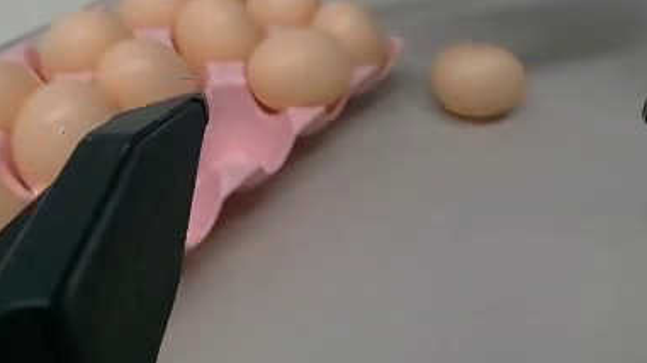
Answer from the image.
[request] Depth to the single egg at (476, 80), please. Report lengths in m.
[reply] ~0.325 m
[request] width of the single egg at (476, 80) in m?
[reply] ~0.048 m
